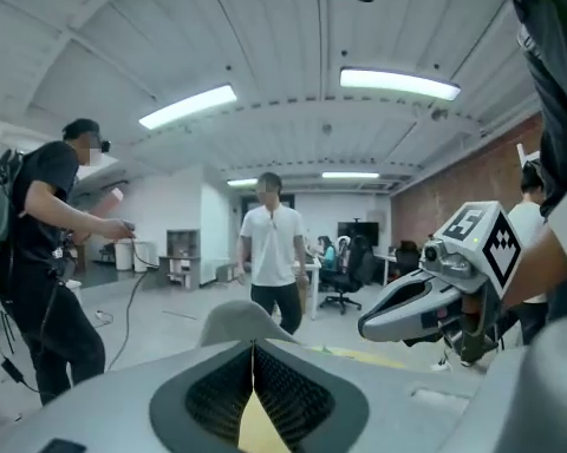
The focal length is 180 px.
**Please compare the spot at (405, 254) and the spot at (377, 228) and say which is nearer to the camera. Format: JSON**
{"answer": "spot at (405, 254)"}

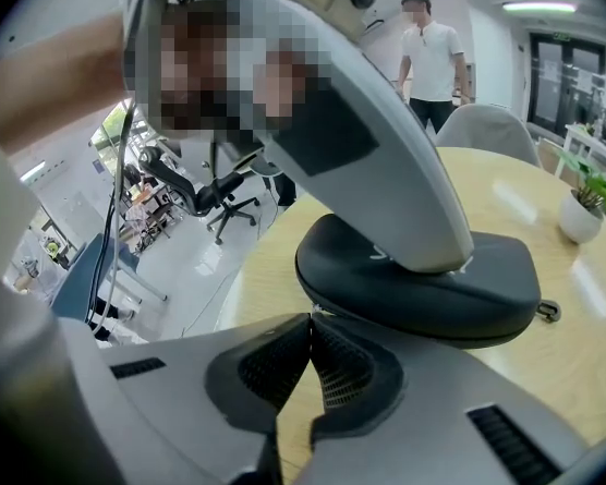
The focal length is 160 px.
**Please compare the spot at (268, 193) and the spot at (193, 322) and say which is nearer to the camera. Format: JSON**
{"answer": "spot at (193, 322)"}

